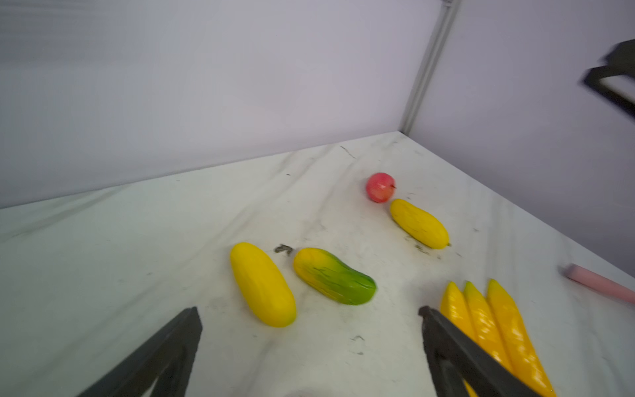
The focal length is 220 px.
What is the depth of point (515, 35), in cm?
54.7
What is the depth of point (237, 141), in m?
0.549
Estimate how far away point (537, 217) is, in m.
0.584
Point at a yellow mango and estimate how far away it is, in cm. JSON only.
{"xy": [268, 294], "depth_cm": 27.2}
